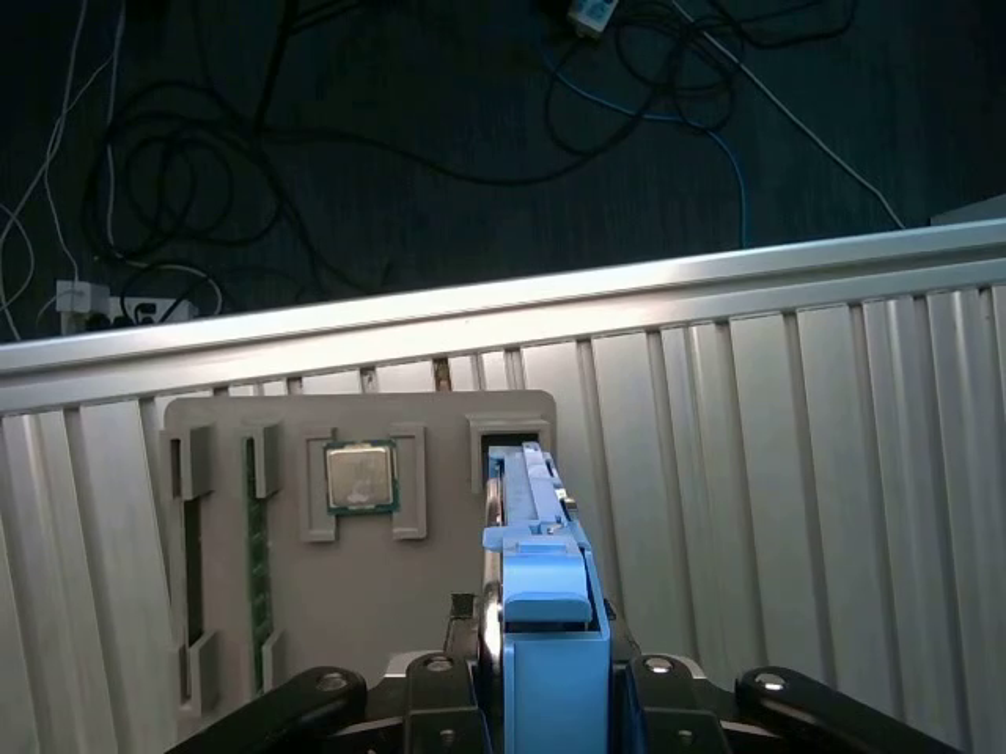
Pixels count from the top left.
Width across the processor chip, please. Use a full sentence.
The processor chip is approximately 36mm in width.
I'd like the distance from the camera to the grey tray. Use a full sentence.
The distance from the camera to the grey tray is 334mm.
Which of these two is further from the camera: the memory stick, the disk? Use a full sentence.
In this photo, of the memory stick and the disk, the more distant one is the memory stick.
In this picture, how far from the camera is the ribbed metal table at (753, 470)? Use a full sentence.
From the viewpoint of this photo, the ribbed metal table is 354mm away.
